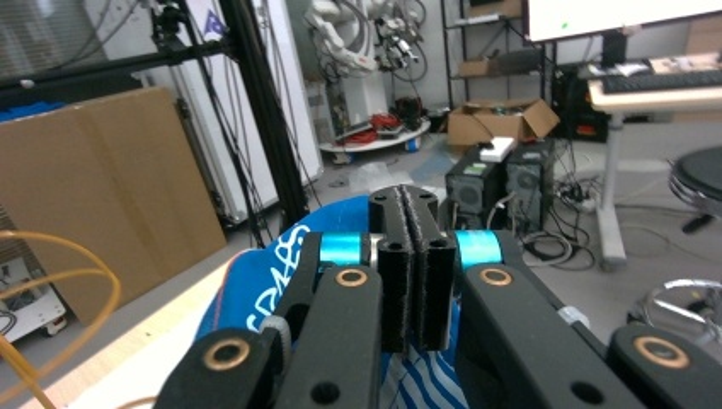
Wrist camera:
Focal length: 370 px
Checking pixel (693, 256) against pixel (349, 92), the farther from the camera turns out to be pixel (349, 92).
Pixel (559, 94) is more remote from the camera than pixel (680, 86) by 4.7 ft.
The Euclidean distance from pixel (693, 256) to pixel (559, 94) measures 4.8 ft.
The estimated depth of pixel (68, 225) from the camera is 5.0 ft.
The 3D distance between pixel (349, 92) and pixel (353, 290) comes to 10.2 ft.
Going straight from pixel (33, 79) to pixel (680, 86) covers 5.6 ft.
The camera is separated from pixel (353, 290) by 0.2 ft.
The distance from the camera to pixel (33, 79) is 2.8 ft.
